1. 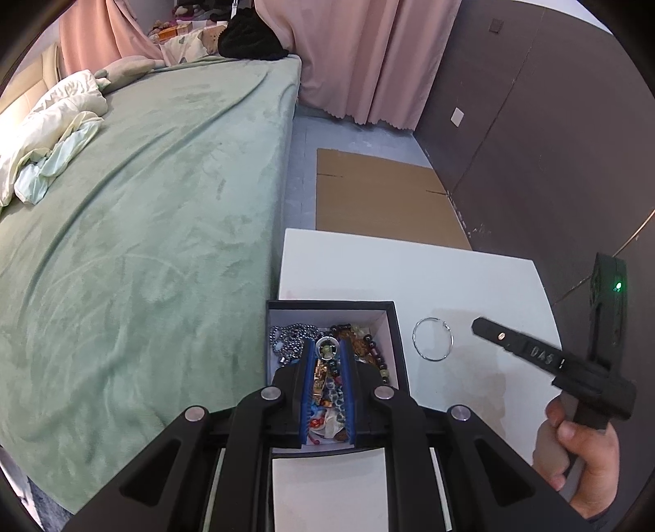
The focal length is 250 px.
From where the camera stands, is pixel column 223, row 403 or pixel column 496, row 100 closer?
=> Pixel column 223, row 403
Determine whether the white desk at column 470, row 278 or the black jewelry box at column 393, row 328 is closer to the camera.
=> The black jewelry box
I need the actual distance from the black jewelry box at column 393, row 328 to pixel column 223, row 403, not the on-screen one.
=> 16.7 centimeters
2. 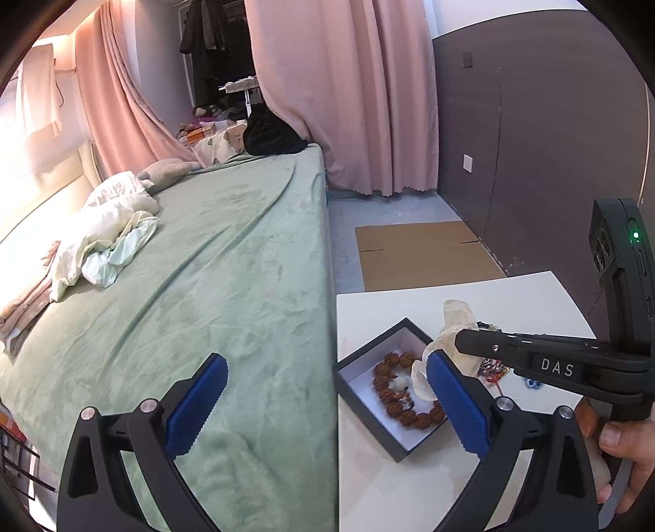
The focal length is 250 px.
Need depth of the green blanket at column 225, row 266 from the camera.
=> 51.5 centimeters
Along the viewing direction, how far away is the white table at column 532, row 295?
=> 34.0 centimeters
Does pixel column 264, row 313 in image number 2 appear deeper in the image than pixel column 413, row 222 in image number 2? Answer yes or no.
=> No
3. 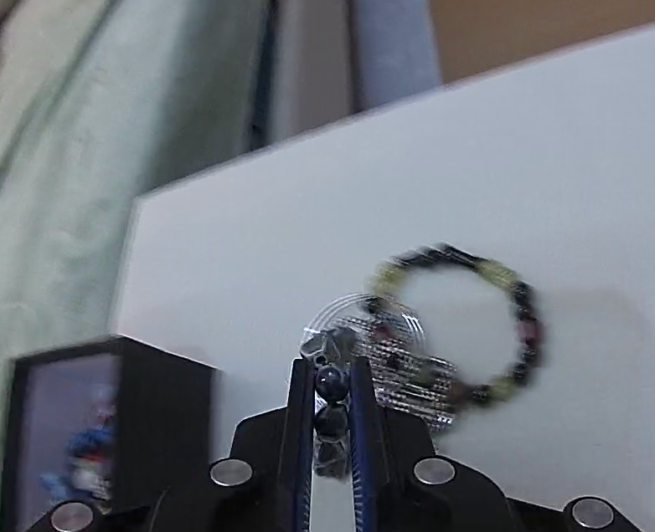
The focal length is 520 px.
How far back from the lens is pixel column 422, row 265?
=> 20.4 centimeters
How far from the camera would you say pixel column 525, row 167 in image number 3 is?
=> 19.4 centimeters
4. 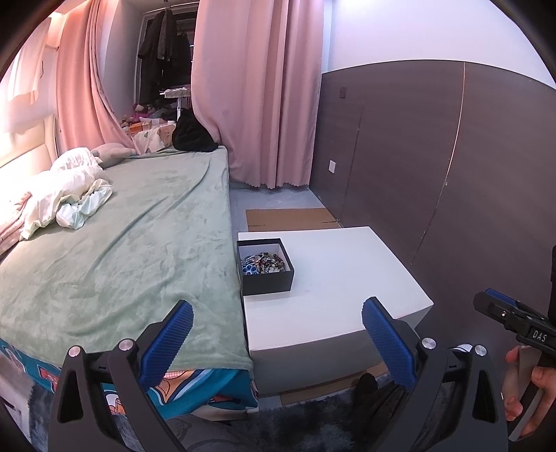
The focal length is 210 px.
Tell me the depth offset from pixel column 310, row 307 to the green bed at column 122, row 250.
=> 7.9 centimeters
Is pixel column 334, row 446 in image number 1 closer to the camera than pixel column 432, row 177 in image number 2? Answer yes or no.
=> Yes
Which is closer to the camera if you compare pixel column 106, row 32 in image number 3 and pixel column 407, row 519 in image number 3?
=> Pixel column 407, row 519 in image number 3
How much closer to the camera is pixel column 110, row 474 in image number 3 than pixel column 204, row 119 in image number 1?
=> 26.8 centimeters
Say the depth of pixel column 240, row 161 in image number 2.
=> 135.0 centimeters
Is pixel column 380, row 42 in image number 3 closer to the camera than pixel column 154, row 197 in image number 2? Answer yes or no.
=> Yes
